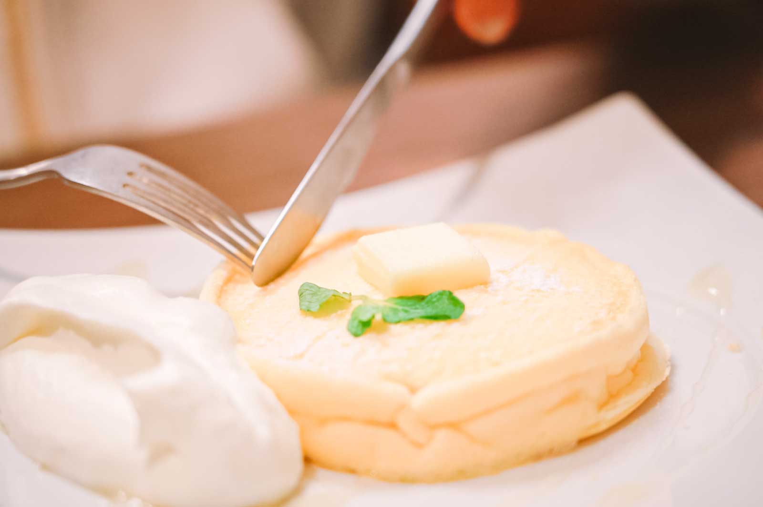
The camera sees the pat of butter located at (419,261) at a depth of twenty-eight centimetres.
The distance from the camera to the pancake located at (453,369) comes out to twenty-six centimetres.
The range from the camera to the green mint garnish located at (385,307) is twenty-seven centimetres.
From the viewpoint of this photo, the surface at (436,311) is twenty-seven centimetres away.
